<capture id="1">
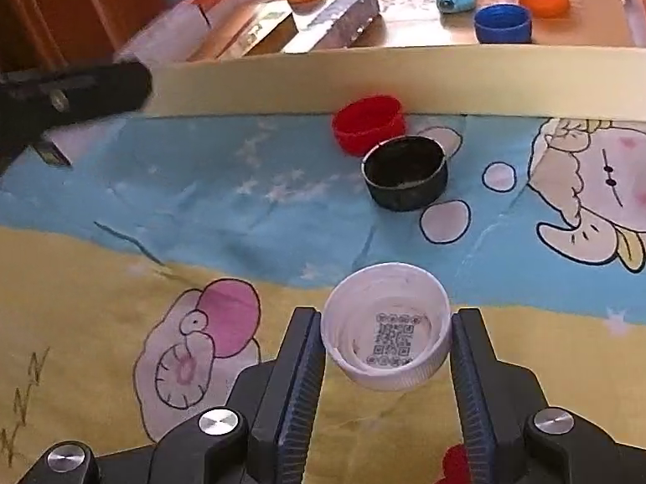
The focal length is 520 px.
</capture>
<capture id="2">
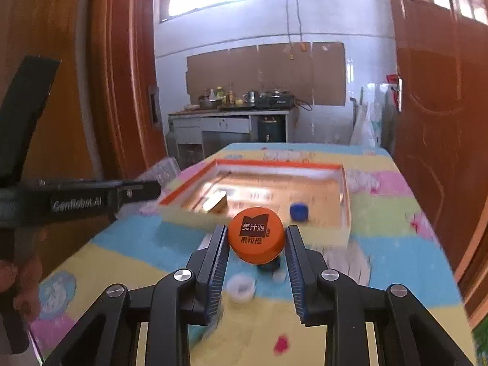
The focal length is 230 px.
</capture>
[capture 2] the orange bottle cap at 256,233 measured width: 1.2 in.
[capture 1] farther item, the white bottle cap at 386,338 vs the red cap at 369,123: The red cap.
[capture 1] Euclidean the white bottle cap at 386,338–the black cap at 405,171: 3.1 in.
